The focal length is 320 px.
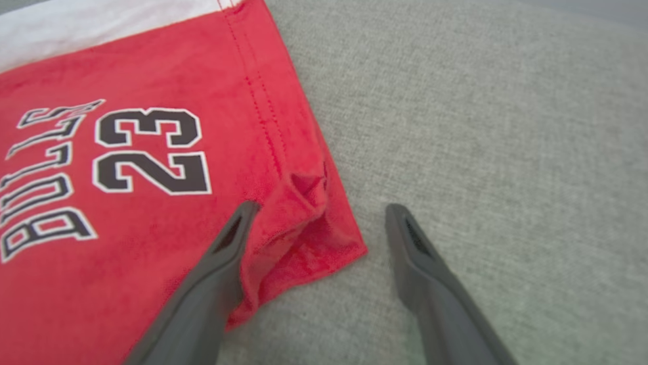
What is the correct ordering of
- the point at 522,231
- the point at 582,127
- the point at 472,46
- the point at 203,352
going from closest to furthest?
the point at 203,352 < the point at 522,231 < the point at 582,127 < the point at 472,46

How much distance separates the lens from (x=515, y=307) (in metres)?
0.09

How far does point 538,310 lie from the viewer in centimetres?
8.7

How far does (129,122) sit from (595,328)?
0.510 ft

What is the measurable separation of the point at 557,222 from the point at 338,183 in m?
0.07

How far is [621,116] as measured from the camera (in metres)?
0.12

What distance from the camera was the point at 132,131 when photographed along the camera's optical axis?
108mm

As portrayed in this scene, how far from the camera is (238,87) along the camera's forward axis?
0.418ft

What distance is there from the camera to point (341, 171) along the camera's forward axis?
111 mm

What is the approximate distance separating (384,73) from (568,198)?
0.08m

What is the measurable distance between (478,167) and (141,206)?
10.9cm

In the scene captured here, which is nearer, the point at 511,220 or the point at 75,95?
the point at 511,220

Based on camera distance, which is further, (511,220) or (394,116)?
(394,116)

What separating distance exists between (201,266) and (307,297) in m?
0.03

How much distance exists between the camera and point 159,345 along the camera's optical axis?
60mm

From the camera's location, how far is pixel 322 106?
0.13m

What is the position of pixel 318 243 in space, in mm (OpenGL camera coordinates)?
(-2, -18, -96)

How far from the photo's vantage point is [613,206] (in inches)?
4.02

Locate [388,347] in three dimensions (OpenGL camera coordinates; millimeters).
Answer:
(17, -44, -83)

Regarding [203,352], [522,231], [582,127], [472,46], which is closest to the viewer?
[203,352]

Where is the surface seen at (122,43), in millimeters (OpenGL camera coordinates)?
(-87, 60, -139)

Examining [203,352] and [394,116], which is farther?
[394,116]
